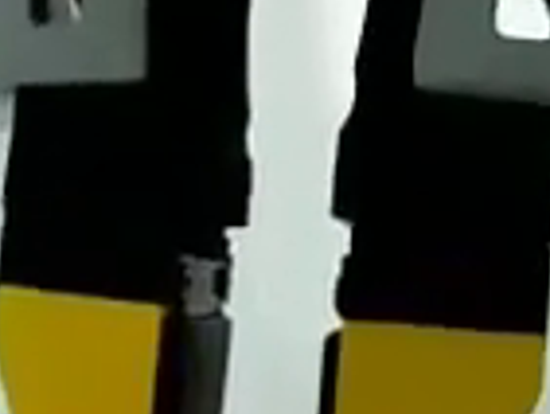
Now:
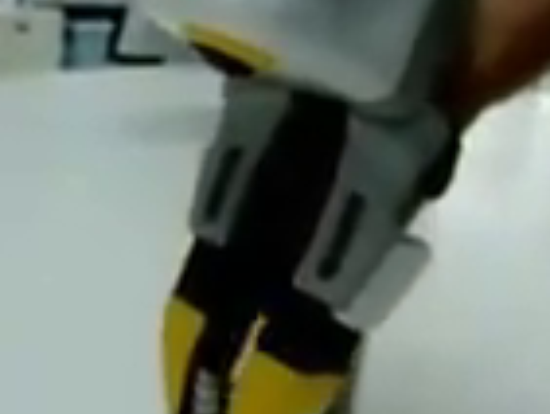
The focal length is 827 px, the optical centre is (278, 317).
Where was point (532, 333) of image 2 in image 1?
[266, 282]
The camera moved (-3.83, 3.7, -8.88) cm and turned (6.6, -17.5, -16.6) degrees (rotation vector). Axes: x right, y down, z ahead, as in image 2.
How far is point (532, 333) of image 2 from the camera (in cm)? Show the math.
Same point in image 1: (266, 282)
Lens distortion: too large to triangulate
Depth by eye ≈ 49.2 cm
